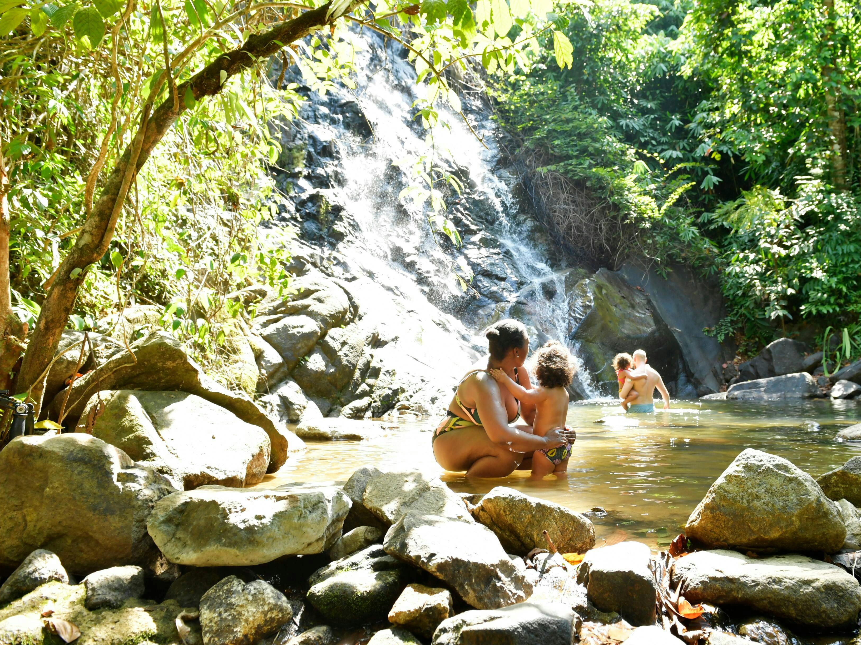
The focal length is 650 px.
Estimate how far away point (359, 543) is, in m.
2.770
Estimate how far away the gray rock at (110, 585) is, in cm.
231.4
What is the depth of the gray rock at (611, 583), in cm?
240.4
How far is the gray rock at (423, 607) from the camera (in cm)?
223.8
